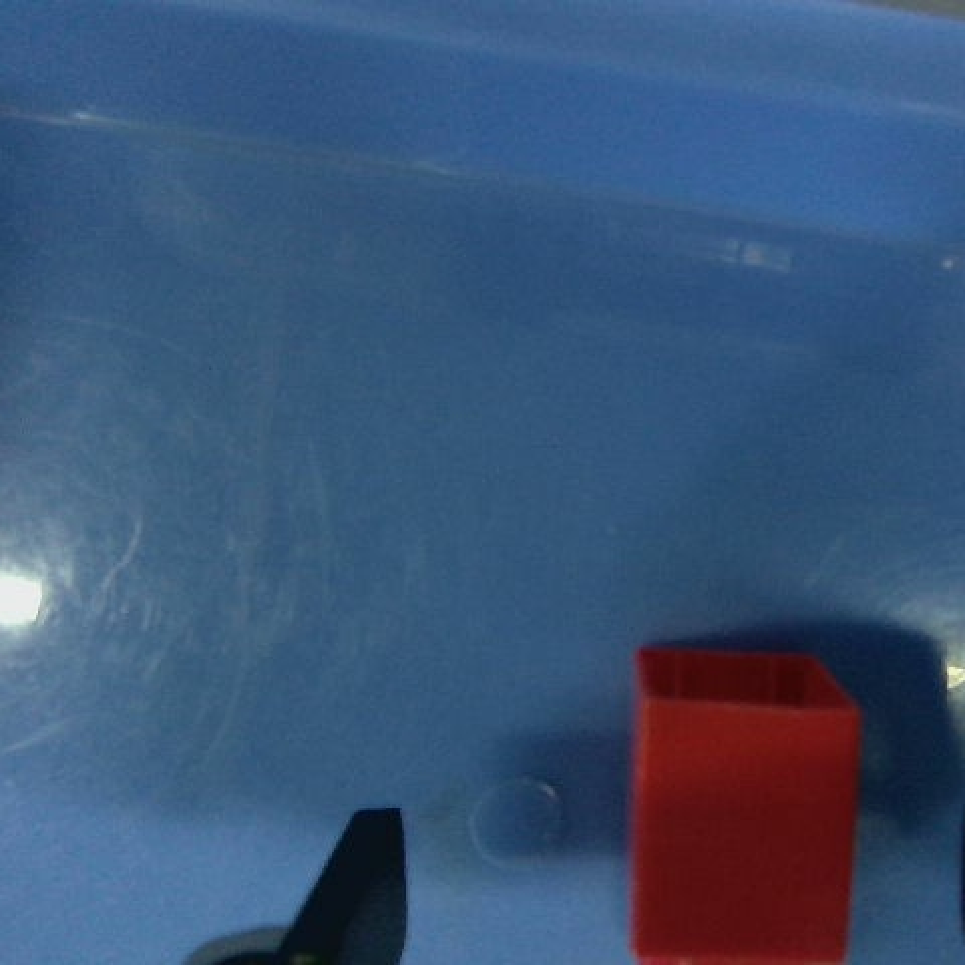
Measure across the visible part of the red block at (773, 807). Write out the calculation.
Actual size ≈ 3.0 cm
Endpoints: (634, 807), (855, 807)
Size in pixels = 855 - 634 = 221 px
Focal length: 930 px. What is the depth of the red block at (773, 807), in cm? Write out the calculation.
Depth = focal length × actual size / size in pixels = 930 × 3.0 / 221 = 12.6 cm
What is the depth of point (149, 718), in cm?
16.0
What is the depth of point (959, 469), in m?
0.160
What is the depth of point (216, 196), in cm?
15.5
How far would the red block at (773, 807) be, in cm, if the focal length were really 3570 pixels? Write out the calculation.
Depth = focal length × actual size / size in pixels = 3570 × 3.0 / 221 = 48.5 cm
